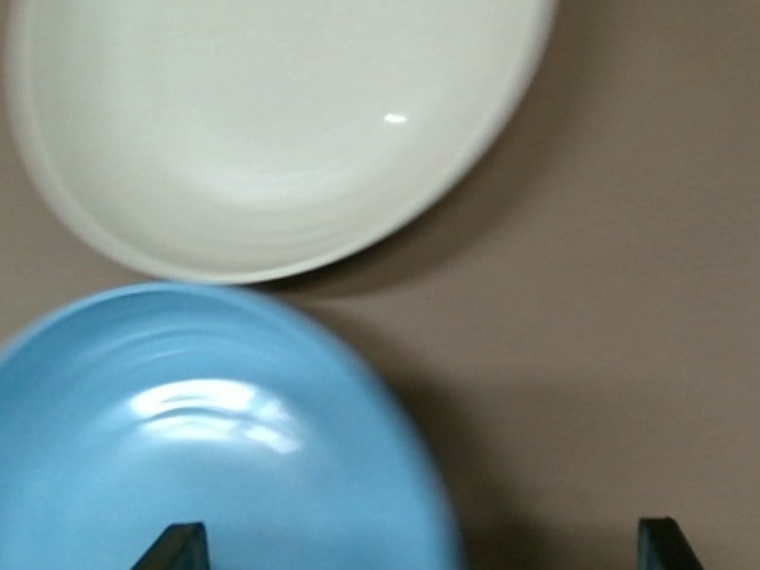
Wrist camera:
I want to know the distance between the gripper fingertips and the blue plate at (157,405). Report lengths in centimetres. Answer in JSON. Answer: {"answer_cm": 13.2}
How far ahead along the tool axis is the cream plate at (283,14) from the TCP, in centimetres? Answer in JSON. Answer: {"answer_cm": 12.8}
Should the end effector go left or right so it's aligned with the cream plate at (283,14)? Answer in JSON. Answer: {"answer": "left"}
